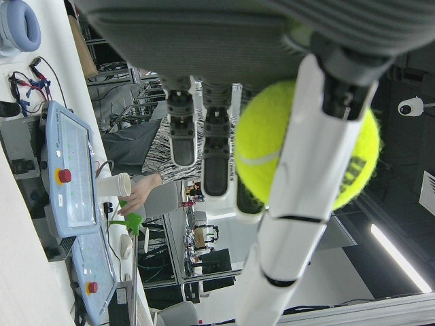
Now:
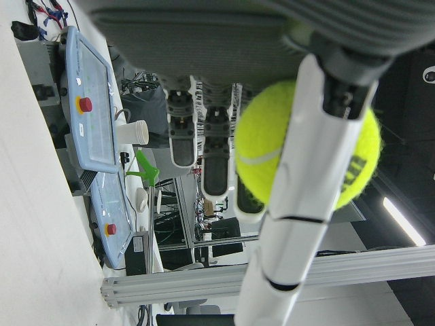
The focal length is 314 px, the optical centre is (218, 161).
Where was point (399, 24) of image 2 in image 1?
on the gripper
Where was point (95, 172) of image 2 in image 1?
[75, 237]
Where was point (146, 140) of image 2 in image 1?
[128, 192]
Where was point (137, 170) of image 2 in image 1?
[121, 218]
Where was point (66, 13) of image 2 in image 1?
[49, 82]
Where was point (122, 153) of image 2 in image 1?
[105, 204]
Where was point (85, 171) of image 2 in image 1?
[64, 238]
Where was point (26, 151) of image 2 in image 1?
[3, 236]
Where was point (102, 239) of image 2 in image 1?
[83, 298]
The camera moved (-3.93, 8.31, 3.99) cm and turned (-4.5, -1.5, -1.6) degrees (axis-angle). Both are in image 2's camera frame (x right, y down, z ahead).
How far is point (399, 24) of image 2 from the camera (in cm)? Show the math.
Same point in image 1: it moves with the camera, so can't triangulate
Estimated depth ≈ 5.9 cm
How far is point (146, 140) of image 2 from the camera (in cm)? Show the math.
Same point in image 1: (128, 192)
Lens distortion: small
With the camera's turn undone = (128, 192) rotated by (4.5, 1.5, 1.6) degrees = (137, 165)
Parallax in y = 165 − 140 = 25 px
Pixels from centre = 165 − 161 = 4 px
Depth = (focal length × move down − pixels from centre × move ahead) ÷ parallax = (314 × 8.31 − 4 × 3.99) ÷ 25 = (2609.34 − 15.96) ÷ 25 = 2593.38 ÷ 25 = 103.7 cm
